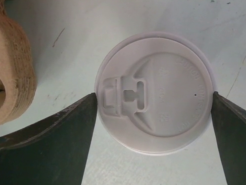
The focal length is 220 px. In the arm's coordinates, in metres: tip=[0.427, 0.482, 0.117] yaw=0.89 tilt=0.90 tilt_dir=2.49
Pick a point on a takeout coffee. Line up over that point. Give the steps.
Takeout coffee: pixel (156, 85)
Going straight down, the gripper lands at: (153, 98)
Error right in the image ≈ 0.002 m
Error up in the image ≈ 0.010 m
Image right, in the arm's axes = (cos(yaw), sin(yaw)) = (cos(0.89), sin(0.89)) = (0.629, 0.777)
Image up, in the arm's axes = (-sin(yaw), cos(yaw)) = (-0.777, 0.629)
Move = error right × image right + error up × image up = 0.002 × (0.629, 0.777) + 0.010 × (-0.777, 0.629) = (-0.007, 0.008) m
Target = tip + move = (0.427, 0.482) + (-0.007, 0.008) = (0.420, 0.490) m
Distance to move = √((-0.007)² + 0.008²) = 0.011 m
Lined up before moving (within 0.02 m)? 0.011 < 0.02, so yes
